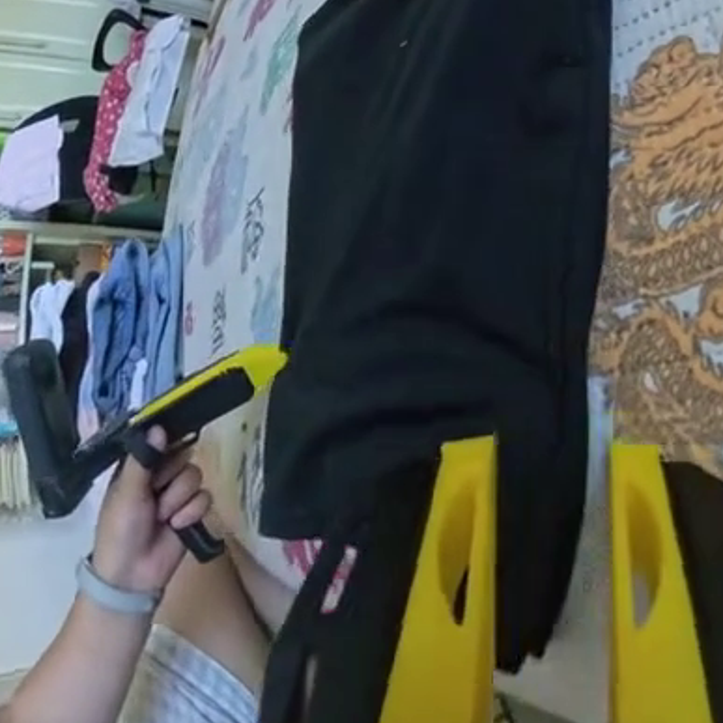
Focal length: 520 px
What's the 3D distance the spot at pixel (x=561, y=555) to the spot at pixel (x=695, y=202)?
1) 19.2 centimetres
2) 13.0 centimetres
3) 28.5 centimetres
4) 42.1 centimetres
2
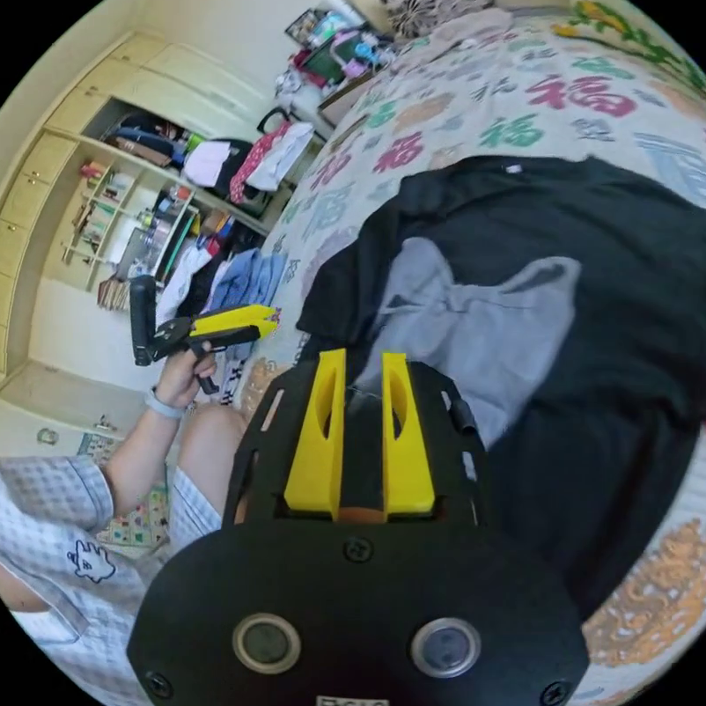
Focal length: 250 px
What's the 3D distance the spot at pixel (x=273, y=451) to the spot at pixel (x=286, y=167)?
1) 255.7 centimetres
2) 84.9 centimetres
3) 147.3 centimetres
3
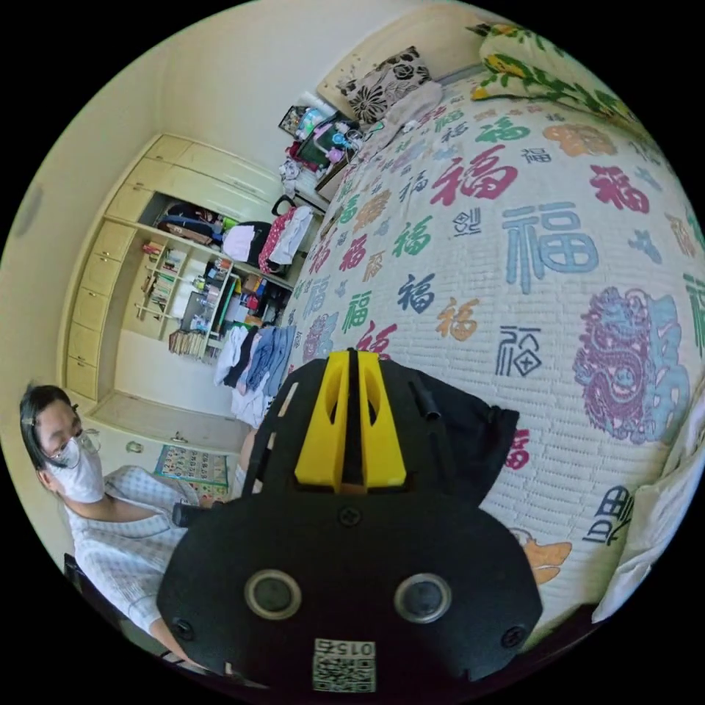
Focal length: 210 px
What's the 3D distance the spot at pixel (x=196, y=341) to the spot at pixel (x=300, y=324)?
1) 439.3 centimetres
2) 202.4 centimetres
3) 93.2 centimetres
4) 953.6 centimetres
2
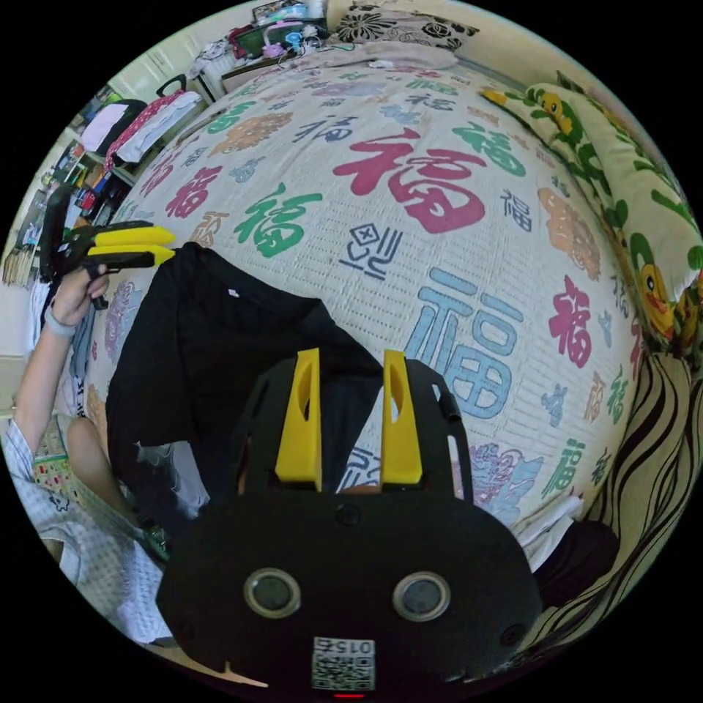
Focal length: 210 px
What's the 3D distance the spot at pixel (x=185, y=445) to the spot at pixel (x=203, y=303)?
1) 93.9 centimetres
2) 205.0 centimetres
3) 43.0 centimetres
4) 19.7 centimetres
4
